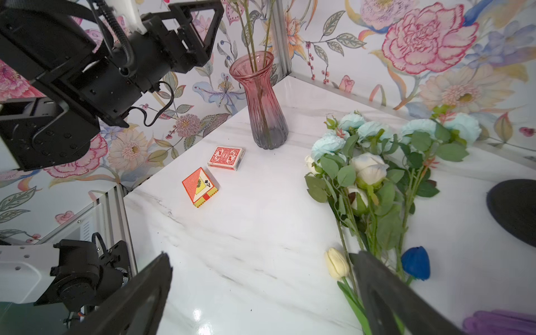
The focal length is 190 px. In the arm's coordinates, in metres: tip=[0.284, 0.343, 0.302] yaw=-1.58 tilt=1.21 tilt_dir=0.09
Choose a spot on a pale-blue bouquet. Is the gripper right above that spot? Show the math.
Pale-blue bouquet: pixel (368, 168)
Spot straight below the gripper: (305, 319)
Gap right in the picture ≈ 0.147 m
Gap up in the picture ≈ 0.195 m
Picture right, in the arm's axes = (cos(yaw), sin(yaw)) = (cos(-1.58), sin(-1.58)) = (-0.009, -1.000)
Picture up, in the arm's axes = (-sin(yaw), cos(yaw)) = (1.000, -0.009)
Move = gap right × picture right + gap up × picture up = 0.147 × (-0.009, -1.000) + 0.195 × (1.000, -0.009) = (0.194, -0.149) m
Goal = tip + move = (0.284, 0.343) + (0.194, -0.149) = (0.478, 0.194) m
Distance to move = √(0.194² + (-0.149)²) = 0.245 m
Lined up (within 0.02 m)? 0.245 ≥ 0.02, so no
